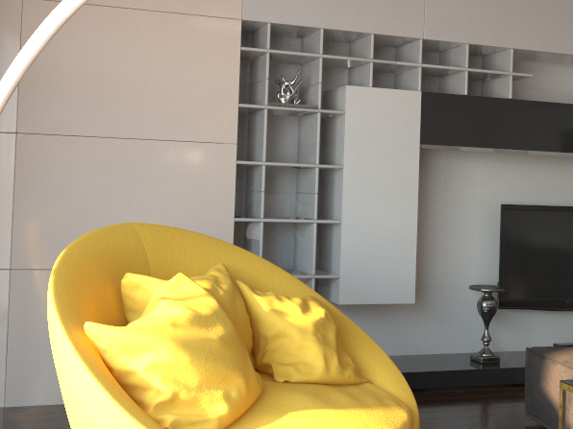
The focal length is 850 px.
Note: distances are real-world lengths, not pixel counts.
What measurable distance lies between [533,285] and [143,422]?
3.88 metres

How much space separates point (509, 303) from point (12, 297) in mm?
3096

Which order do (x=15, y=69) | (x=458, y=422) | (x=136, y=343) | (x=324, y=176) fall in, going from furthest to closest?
1. (x=324, y=176)
2. (x=458, y=422)
3. (x=136, y=343)
4. (x=15, y=69)

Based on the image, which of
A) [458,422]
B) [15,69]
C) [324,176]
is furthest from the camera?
[324,176]

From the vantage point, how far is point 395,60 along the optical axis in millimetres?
5365

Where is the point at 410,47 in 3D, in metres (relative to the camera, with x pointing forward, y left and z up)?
(5.17, -0.77, 1.04)

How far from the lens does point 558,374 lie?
4007 millimetres

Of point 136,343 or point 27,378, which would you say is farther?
point 27,378

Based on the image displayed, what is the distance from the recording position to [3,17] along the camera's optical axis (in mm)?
4328

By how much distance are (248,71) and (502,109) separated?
160 centimetres

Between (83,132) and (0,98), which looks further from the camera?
(83,132)

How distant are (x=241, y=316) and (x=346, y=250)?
6.13 feet

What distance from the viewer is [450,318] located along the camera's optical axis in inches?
220

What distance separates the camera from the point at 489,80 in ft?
18.0

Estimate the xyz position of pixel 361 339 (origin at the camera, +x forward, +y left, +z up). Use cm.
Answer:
(355, -31, -52)

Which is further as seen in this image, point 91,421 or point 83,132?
point 83,132

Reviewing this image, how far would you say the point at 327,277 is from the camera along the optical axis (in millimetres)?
4907

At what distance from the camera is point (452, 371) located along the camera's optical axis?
5066mm

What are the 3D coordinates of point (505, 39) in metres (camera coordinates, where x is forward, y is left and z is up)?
(5.22, -1.38, 1.10)

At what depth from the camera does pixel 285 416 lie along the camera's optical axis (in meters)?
2.72

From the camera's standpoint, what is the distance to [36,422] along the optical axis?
163 inches

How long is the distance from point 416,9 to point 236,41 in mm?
1151

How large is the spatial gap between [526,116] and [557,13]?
711 mm
